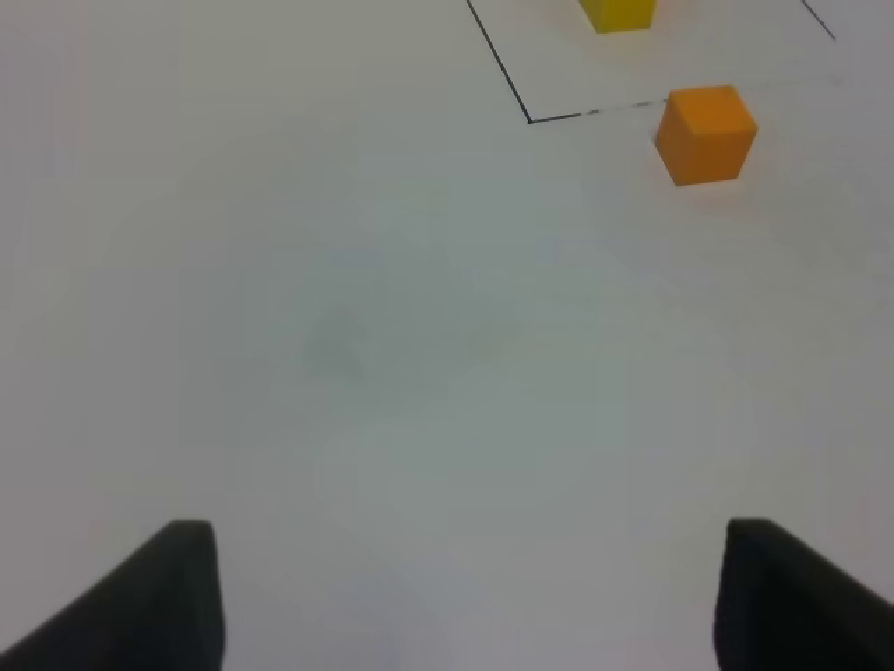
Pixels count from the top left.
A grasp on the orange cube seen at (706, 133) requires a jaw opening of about 6.4 centimeters.
